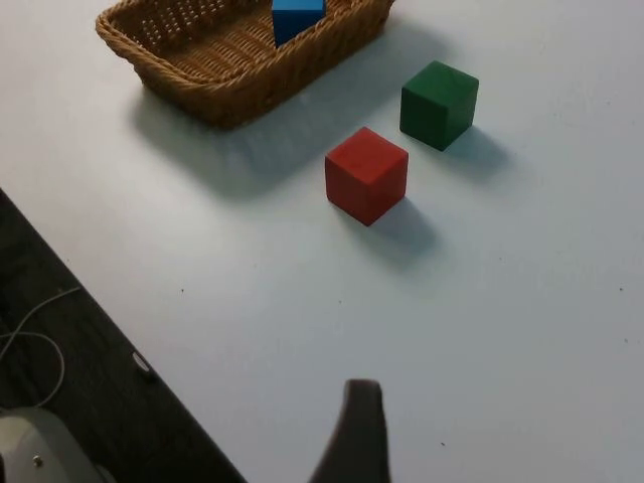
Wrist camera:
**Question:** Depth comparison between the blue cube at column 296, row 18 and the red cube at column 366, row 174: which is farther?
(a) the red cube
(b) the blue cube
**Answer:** b

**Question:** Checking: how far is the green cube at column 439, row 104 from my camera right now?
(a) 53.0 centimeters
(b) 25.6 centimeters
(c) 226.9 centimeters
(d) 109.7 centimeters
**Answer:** a

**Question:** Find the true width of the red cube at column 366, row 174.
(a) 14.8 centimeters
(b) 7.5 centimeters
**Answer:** b

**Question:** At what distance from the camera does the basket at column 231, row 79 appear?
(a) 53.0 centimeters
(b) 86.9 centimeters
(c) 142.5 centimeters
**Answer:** a

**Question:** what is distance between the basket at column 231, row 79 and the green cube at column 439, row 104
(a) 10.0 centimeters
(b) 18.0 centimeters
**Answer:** b

